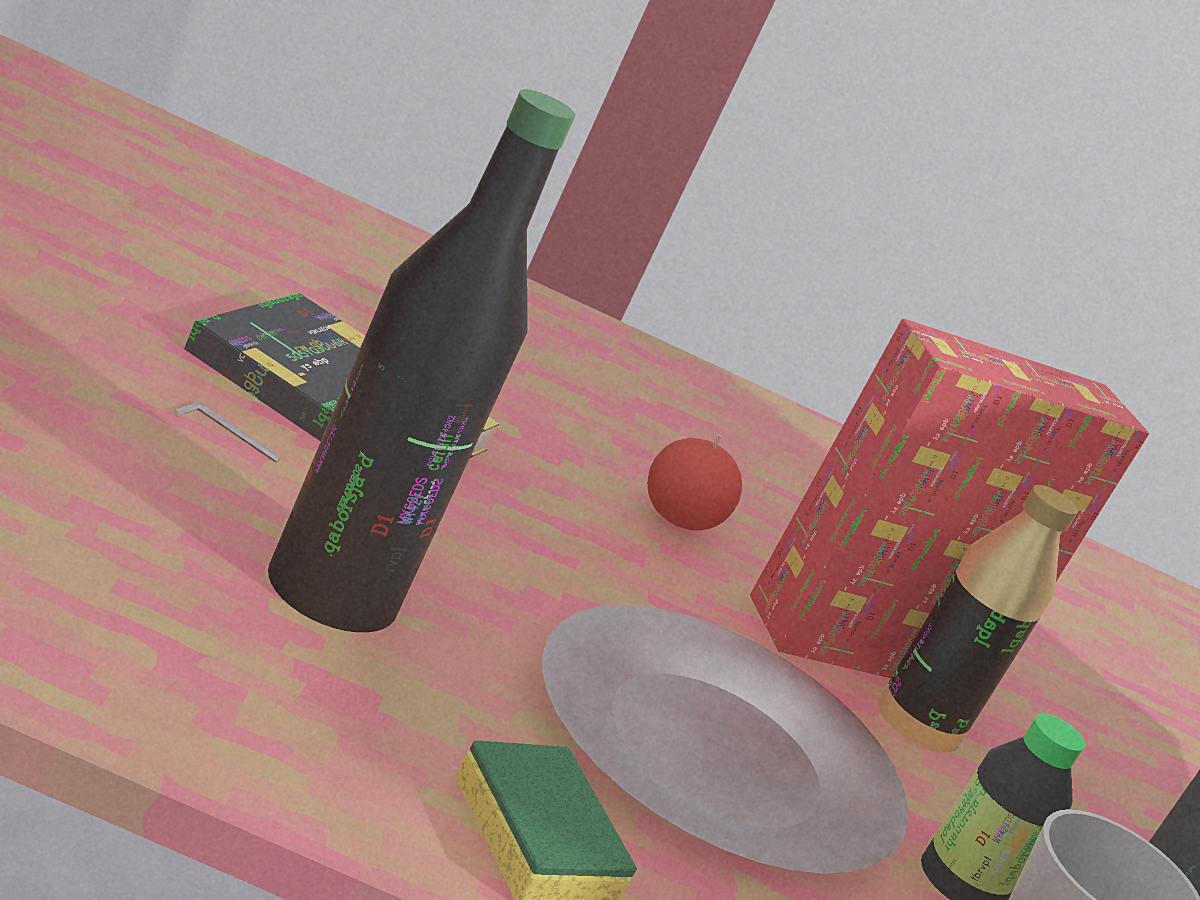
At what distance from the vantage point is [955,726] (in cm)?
119.3

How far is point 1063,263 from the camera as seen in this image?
11.231 ft

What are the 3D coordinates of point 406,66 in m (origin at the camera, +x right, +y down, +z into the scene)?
(-0.351, -0.695, 3.492)

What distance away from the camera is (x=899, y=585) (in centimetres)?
122.0

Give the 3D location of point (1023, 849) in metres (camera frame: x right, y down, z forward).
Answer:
(0.229, 0.216, 1.043)

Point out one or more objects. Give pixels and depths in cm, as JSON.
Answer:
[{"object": "sponge", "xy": [544, 822], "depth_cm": 91.9}, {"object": "plate", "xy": [725, 739], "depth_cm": 109.9}]

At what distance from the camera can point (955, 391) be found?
3.775ft

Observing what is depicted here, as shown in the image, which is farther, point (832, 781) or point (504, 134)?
point (832, 781)

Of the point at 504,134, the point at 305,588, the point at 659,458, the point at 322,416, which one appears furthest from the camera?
the point at 659,458

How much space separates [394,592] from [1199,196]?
2624 millimetres

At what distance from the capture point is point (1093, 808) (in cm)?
122.4

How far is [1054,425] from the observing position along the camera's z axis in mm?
1181

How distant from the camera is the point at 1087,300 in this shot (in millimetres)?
3440

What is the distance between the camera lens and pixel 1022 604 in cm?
115.3

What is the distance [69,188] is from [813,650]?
62.0 centimetres

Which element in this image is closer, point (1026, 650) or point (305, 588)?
point (305, 588)

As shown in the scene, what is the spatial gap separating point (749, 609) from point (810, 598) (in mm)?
63

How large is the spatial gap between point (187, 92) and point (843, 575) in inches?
104.41
